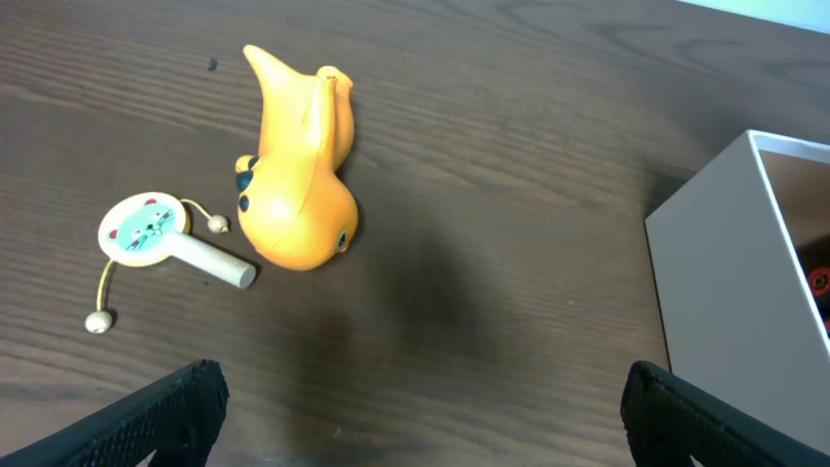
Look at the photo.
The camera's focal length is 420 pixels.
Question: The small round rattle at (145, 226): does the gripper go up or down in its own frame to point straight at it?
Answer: down

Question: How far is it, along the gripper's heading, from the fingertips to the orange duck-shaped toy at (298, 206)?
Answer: approximately 13.3 cm

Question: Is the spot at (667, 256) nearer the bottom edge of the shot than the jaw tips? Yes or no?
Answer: no

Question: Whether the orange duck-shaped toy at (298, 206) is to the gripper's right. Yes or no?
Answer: no

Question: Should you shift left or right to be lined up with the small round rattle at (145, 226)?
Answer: left

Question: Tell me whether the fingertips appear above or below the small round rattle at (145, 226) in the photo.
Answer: below

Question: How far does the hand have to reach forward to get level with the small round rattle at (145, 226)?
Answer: approximately 16.4 cm

